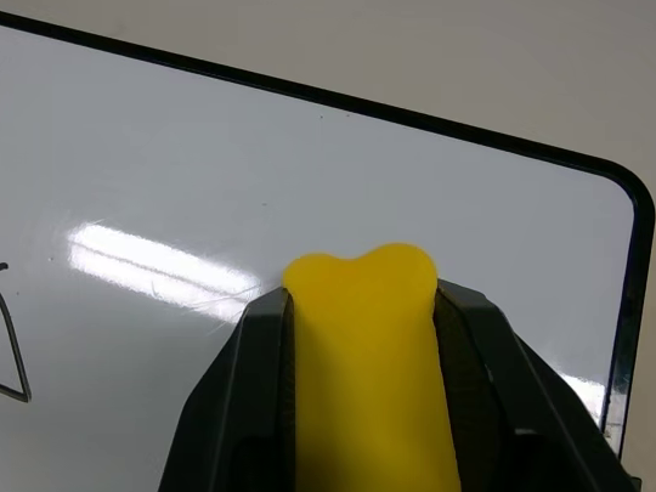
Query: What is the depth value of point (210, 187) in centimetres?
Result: ~12.7 centimetres
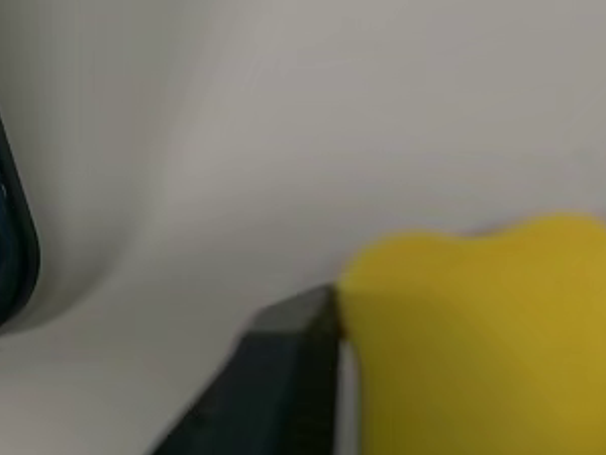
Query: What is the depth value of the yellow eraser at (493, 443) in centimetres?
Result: ~8.6 centimetres
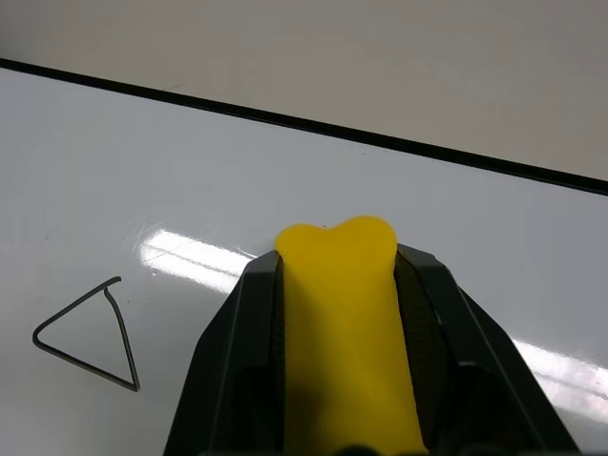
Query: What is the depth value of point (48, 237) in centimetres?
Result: ~13.8 centimetres
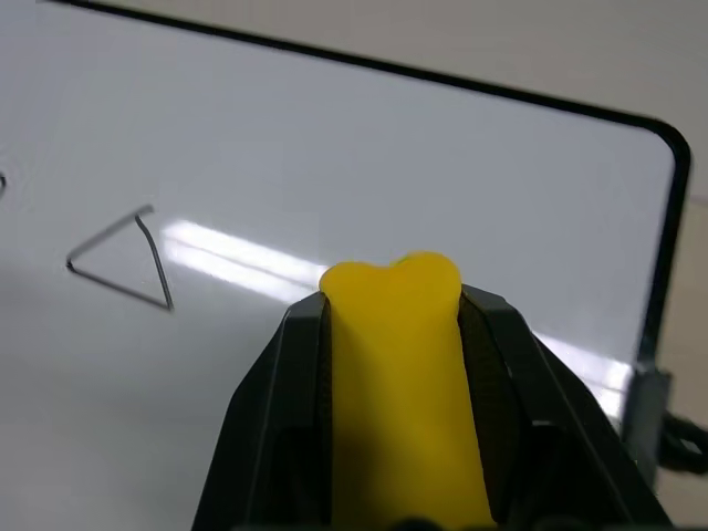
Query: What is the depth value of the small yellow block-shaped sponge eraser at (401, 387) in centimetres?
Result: ~8.7 centimetres
